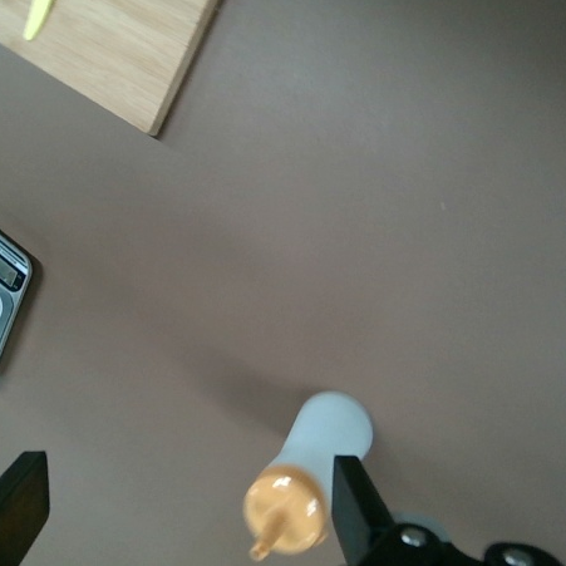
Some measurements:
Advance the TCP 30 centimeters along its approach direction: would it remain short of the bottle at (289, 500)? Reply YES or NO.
NO

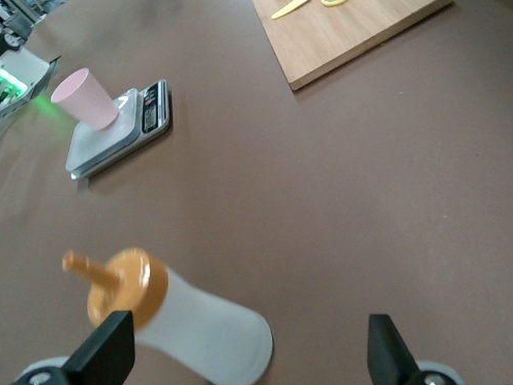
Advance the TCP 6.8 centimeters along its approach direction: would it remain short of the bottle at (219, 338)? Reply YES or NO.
YES

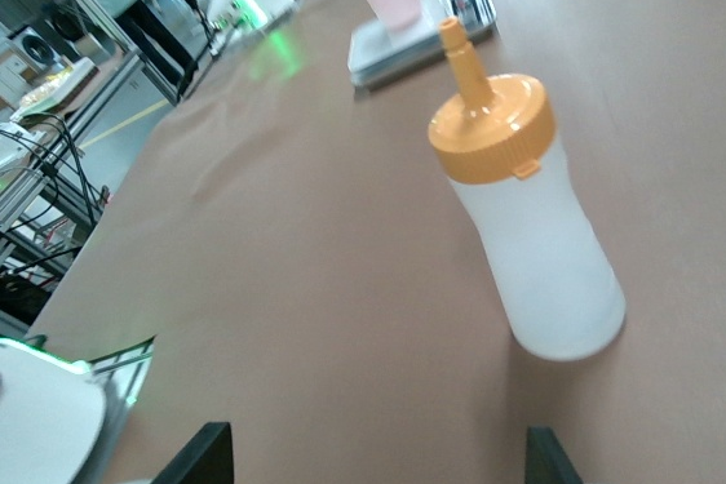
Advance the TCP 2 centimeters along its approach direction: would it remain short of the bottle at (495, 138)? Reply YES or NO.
YES

